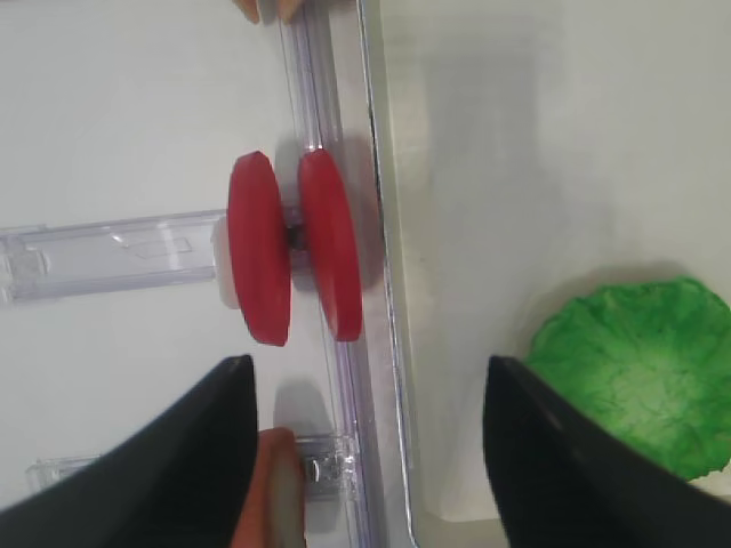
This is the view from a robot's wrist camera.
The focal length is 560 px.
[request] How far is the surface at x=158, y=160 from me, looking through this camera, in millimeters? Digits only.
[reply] 271
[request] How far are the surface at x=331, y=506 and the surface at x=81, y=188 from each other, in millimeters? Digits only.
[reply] 212
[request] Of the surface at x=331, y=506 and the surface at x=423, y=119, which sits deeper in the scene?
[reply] surface at x=331, y=506
